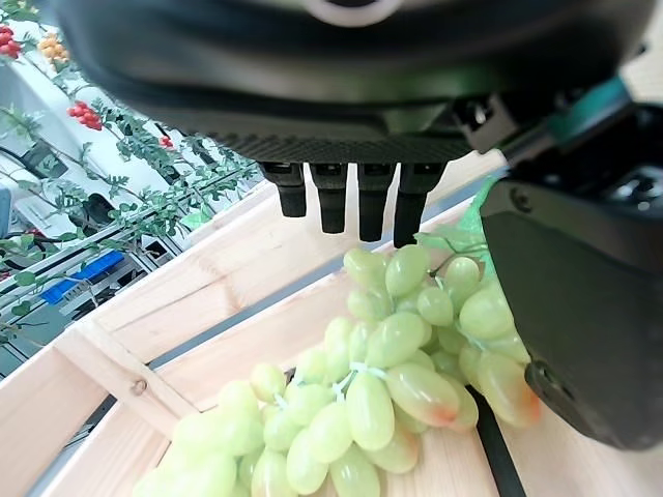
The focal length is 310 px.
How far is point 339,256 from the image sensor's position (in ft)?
0.741

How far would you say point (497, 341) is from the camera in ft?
0.401

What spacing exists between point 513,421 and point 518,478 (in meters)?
0.021

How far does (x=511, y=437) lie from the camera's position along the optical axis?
117 mm

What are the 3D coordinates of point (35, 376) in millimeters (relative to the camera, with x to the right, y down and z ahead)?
(-233, 88, 232)

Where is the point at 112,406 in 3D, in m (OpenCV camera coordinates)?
(-0.202, 0.127, 0.270)

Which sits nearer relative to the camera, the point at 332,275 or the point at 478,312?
the point at 478,312

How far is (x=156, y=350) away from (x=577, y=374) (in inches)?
11.83

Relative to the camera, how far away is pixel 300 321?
246mm

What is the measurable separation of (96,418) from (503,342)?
31.1 centimetres

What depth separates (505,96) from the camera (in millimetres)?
50

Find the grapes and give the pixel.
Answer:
(374,382)

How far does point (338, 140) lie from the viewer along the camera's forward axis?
6.2cm

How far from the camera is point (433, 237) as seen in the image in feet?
0.522

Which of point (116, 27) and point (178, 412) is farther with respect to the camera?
point (178, 412)

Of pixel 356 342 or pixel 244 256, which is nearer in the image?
pixel 356 342

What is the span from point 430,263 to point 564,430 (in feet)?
0.266

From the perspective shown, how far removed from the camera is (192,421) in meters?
0.177
